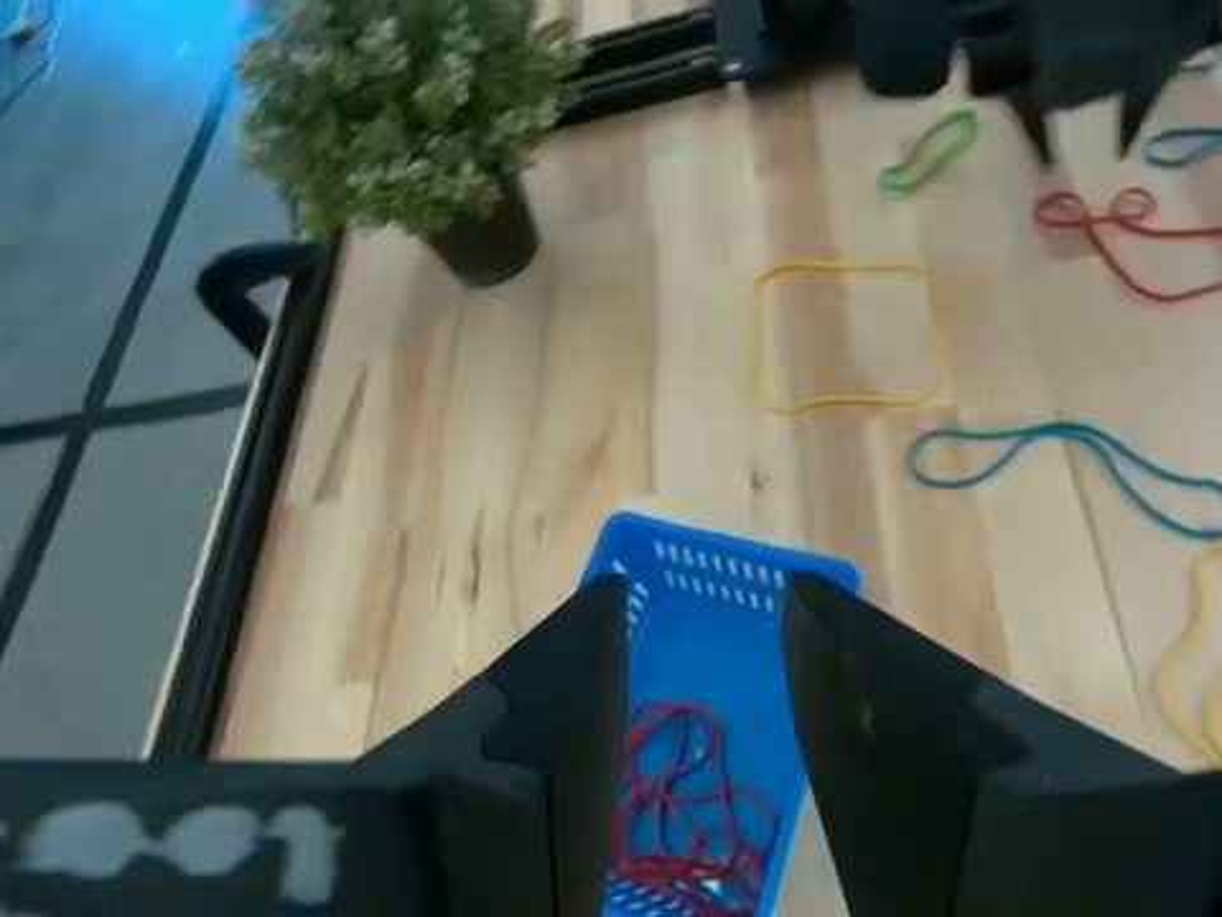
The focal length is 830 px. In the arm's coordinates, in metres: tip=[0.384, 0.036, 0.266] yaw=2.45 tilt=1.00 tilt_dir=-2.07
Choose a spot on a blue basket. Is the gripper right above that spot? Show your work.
Blue basket: pixel (709, 576)
Spot straight below the gripper: (861, 900)
Error right in the image: about -0.046 m
Error up in the image: about 0.131 m
Image right, in the arm's axes = (cos(yaw), sin(yaw)) = (cos(2.45), sin(2.45)) = (-0.770, 0.638)
Image up, in the arm's axes = (-sin(yaw), cos(yaw)) = (-0.638, -0.770)
Move = error right * image right + error up * image up = -0.046 * (-0.770, 0.638) + 0.131 * (-0.638, -0.770) = (-0.048, -0.130) m
New position = tip + move = (0.384, 0.036) + (-0.048, -0.130) = (0.336, -0.094) m
Length of the move = sqrt((-0.048)^2 + (-0.130)^2) = 0.139 m
Lined up (within 0.02 m)? 0.139 >= 0.02, so no
